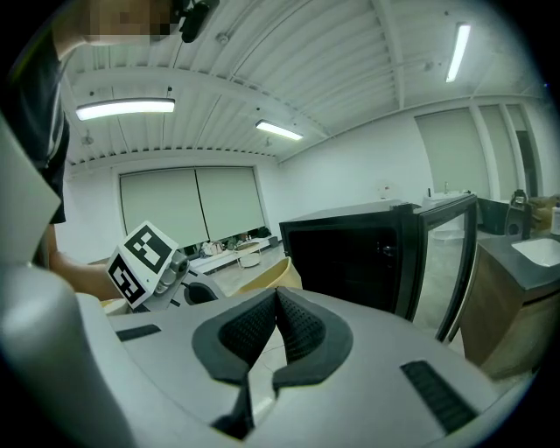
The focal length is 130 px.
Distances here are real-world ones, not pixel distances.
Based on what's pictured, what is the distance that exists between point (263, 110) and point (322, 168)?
2161 millimetres

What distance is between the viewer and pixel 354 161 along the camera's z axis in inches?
111.78

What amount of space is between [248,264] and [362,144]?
3.905m

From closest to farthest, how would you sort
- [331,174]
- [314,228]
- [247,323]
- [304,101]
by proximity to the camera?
[247,323] < [314,228] < [304,101] < [331,174]

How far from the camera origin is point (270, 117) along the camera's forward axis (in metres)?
2.234

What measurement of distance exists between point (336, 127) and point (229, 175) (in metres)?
3.141

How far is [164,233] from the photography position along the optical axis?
7.762ft

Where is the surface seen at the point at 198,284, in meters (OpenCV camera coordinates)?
(-0.132, 0.101, 0.182)

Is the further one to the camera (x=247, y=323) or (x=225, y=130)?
(x=225, y=130)

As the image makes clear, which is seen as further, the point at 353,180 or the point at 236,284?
the point at 353,180

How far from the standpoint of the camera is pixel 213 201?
314.0 cm

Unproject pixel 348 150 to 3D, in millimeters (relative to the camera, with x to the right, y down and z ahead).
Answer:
(1725, -1815, 2872)

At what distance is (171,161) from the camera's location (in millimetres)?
2324

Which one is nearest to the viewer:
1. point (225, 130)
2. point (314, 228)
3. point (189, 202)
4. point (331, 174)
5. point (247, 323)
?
point (247, 323)

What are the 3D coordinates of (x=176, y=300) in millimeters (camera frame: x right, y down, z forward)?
(-139, 105, 135)

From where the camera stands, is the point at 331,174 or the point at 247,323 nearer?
the point at 247,323

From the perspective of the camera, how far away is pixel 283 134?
231.8 centimetres

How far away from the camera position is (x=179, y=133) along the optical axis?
1856 mm

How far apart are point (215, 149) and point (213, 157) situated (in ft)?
0.704

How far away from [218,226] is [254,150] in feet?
7.907

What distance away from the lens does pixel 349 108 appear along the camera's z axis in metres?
2.138

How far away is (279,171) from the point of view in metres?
4.512

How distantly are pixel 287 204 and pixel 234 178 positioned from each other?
1948 mm
